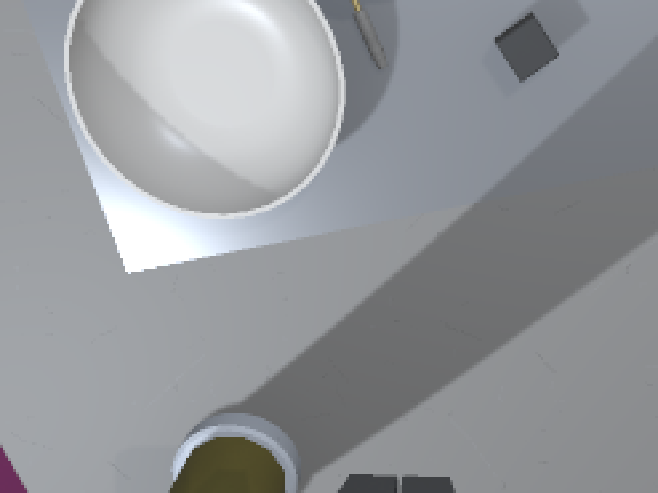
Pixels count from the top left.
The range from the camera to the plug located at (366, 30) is 53 cm.
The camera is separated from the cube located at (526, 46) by 50 cm.
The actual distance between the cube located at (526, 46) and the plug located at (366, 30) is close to 10 cm.
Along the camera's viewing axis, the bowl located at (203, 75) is 56 cm out.
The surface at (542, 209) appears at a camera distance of 56 cm.
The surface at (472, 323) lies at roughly 59 cm from the camera.
